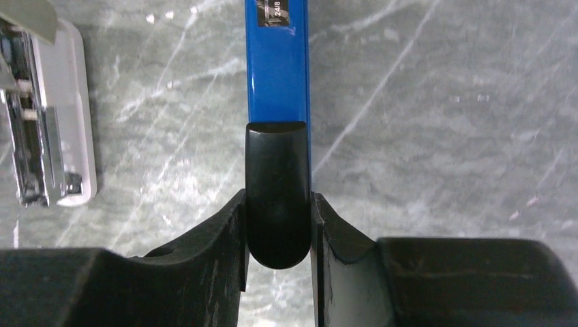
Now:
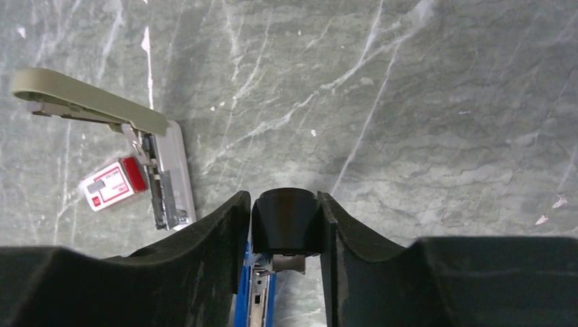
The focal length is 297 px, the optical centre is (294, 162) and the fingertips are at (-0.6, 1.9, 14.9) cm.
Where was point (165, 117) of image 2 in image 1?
[55, 11]
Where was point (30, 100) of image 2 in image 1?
out of view
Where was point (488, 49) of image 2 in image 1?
[525, 31]
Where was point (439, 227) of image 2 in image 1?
[426, 217]
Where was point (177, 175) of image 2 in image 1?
[70, 116]
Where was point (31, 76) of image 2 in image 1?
out of view
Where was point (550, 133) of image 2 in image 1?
[547, 133]
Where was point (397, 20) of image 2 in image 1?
out of view
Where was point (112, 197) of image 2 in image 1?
out of view
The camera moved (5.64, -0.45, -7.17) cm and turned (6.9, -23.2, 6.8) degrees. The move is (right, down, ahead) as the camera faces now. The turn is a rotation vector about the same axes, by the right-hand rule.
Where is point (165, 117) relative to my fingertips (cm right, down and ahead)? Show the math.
In image 1: (55, 11)
Lens distortion: small
Corrected for the turn = (55, 11) rotated by (-6.9, 23.2, -6.8) degrees = (206, 94)
Parallax in x = 206 − 165 = 41 px
Pixels from centre = 206 − 294 = -88 px
Depth = (focal length × move right − pixels from centre × move ahead) / parallax = (297 × 5.64 − (-88) × (-7.17)) / 41 = (1675.08 − 630.96) / 41 = 1044.12 / 41 = 25.5 cm
Right of the camera = (x − centre x) × depth / focal length = (165 − 294) × 25.5 / 297 = -11.1 cm
Down from the camera = (y − centre y) × depth / focal length = (117 − 162) × 25.5 / 297 = -3.9 cm
From the fingertips = (right, down, depth) − fingertips = (-11.1, -3.9, 25.5) − (-0.6, 1.9, 14.9) = (-10.5, -5.8, 10.6) cm
Between the fingers? no
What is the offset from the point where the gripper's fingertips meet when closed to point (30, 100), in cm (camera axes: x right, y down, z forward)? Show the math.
In image 1: out of view, so can't triangulate
Depth by eye ≈ 17.8 cm
Right of the camera ≈ -16.1 cm
Down from the camera ≈ -3.8 cm
From the fingertips = (right, down, depth) − fingertips = (-16.1, -3.8, 17.8) − (-0.6, 1.9, 14.9) = (-15.5, -5.7, 2.9) cm
Between the fingers? no
